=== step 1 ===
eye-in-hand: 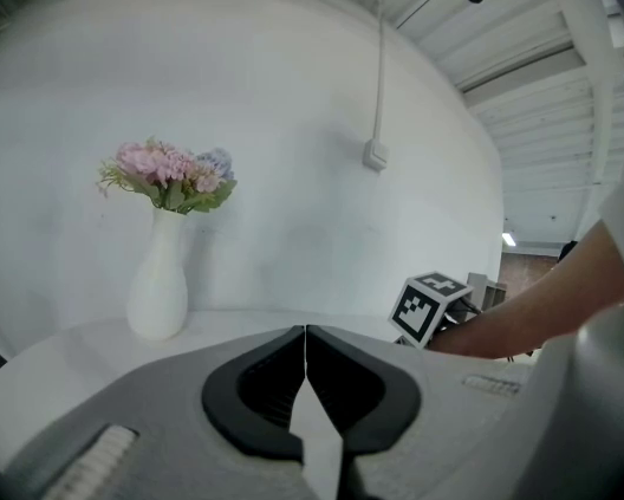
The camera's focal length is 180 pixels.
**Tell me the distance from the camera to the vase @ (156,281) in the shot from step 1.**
208 millimeters

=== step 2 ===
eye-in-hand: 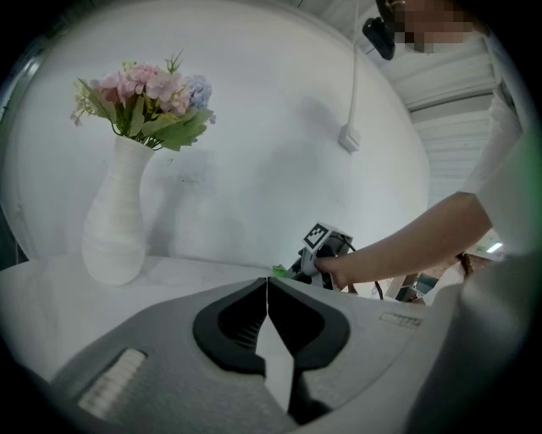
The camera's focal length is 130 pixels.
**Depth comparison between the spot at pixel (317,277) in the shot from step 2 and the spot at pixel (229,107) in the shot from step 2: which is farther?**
the spot at pixel (229,107) in the shot from step 2

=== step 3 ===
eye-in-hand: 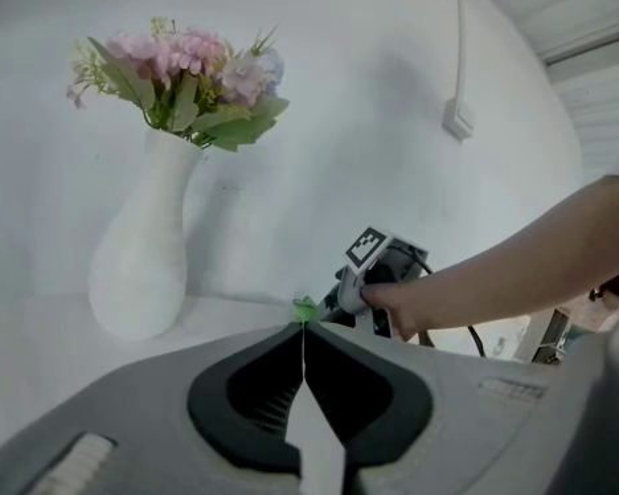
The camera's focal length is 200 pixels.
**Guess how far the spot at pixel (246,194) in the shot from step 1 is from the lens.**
452 millimeters

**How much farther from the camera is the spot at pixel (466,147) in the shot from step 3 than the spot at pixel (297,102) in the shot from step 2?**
84 millimeters

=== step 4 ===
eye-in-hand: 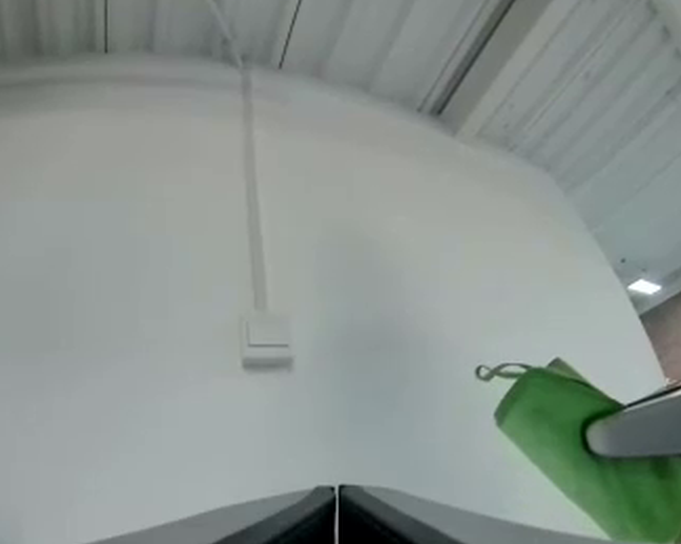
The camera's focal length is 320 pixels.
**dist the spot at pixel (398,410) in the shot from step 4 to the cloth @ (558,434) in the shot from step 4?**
425 millimeters

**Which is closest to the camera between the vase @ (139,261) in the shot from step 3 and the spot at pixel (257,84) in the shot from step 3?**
the spot at pixel (257,84) in the shot from step 3

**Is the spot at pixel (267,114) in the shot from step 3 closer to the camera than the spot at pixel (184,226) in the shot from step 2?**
yes

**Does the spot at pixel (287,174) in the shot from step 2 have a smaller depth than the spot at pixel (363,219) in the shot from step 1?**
yes

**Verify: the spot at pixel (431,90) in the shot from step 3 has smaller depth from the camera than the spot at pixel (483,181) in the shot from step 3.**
yes

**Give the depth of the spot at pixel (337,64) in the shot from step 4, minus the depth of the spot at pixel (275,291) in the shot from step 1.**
834 millimeters

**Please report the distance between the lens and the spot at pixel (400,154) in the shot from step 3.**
408 millimeters

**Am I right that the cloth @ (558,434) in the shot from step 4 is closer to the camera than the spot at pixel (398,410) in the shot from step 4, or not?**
yes

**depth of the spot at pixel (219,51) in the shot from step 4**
1173 millimeters

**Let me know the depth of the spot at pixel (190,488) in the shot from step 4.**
361 millimeters

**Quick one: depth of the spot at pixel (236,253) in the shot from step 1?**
458 millimeters

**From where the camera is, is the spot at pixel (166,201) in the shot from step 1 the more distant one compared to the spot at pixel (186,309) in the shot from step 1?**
no

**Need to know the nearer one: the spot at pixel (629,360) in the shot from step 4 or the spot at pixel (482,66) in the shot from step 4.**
the spot at pixel (629,360) in the shot from step 4

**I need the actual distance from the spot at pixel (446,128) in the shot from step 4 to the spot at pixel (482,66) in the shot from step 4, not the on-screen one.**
355 millimeters

